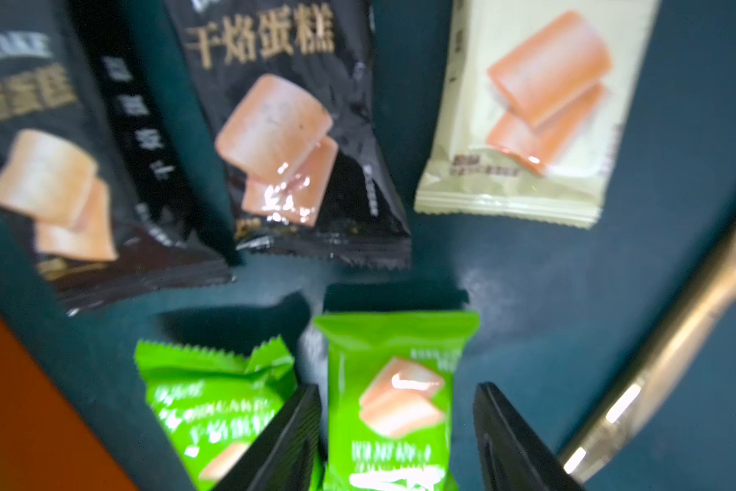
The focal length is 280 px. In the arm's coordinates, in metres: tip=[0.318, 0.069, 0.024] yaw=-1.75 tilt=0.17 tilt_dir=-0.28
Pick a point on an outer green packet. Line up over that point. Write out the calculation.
Outer green packet: pixel (393, 402)
Spot straight below the gripper: (401, 407)
Gap right in the image: about -0.002 m
Gap up in the image: about 0.002 m
Image right, in the arm's axes = (cos(yaw), sin(yaw)) = (cos(-1.75), sin(-1.75)) = (-0.178, -0.984)
Image up, in the arm's axes = (-sin(yaw), cos(yaw)) = (0.984, -0.178)
Move = gap right * image right + gap up * image up = -0.002 * (-0.178, -0.984) + 0.002 * (0.984, -0.178) = (0.002, 0.002) m
New position = tip + move = (0.318, 0.069) + (0.002, 0.002) = (0.320, 0.071) m
Distance to move = sqrt(0.002^2 + 0.002^2) = 0.003 m
Already lined up (within 0.02 m)? 0.003 < 0.02, so yes
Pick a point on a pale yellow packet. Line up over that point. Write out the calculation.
Pale yellow packet: pixel (540, 112)
Spot straight below the gripper: (401, 407)
Gap right in the image: about 0.032 m
Gap up in the image: about 0.085 m
Image right, in the arm's axes = (cos(yaw), sin(yaw)) = (cos(-1.75), sin(-1.75)) = (-0.178, -0.984)
Image up, in the arm's axes = (-sin(yaw), cos(yaw)) = (0.984, -0.178)
Move = gap right * image right + gap up * image up = 0.032 * (-0.178, -0.984) + 0.085 * (0.984, -0.178) = (0.078, -0.047) m
New position = tip + move = (0.318, 0.069) + (0.078, -0.047) = (0.396, 0.022) m
Distance to move = sqrt(0.078^2 + (-0.047)^2) = 0.091 m
Already lined up (within 0.02 m)? 0.091 >= 0.02, so no
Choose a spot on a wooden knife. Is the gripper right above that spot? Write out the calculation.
Wooden knife: pixel (674, 346)
Spot straight below the gripper: (401, 407)
Gap right in the image: about 0.101 m
Gap up in the image: about 0.013 m
Image right, in the arm's axes = (cos(yaw), sin(yaw)) = (cos(-1.75), sin(-1.75)) = (-0.178, -0.984)
Image up, in the arm's axes = (-sin(yaw), cos(yaw)) = (0.984, -0.178)
Move = gap right * image right + gap up * image up = 0.101 * (-0.178, -0.984) + 0.013 * (0.984, -0.178) = (-0.005, -0.102) m
New position = tip + move = (0.318, 0.069) + (-0.005, -0.102) = (0.313, -0.033) m
Distance to move = sqrt((-0.005)^2 + (-0.102)^2) = 0.102 m
Lined up (within 0.02 m)? 0.102 >= 0.02, so no
